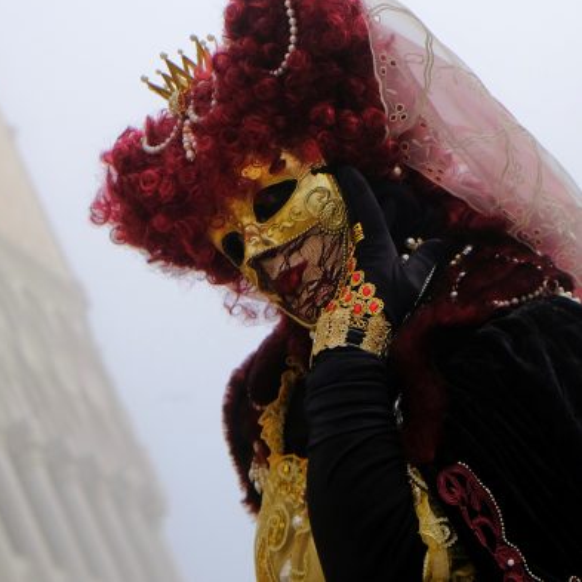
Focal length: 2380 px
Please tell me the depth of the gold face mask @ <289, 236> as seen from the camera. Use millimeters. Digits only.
2566
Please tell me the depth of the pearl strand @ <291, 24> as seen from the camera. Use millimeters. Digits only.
2601
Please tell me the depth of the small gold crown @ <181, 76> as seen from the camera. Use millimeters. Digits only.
2718
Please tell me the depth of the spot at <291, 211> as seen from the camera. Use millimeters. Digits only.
2569
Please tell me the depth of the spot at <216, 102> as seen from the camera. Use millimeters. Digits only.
2636
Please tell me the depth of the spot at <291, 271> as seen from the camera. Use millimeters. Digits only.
2567
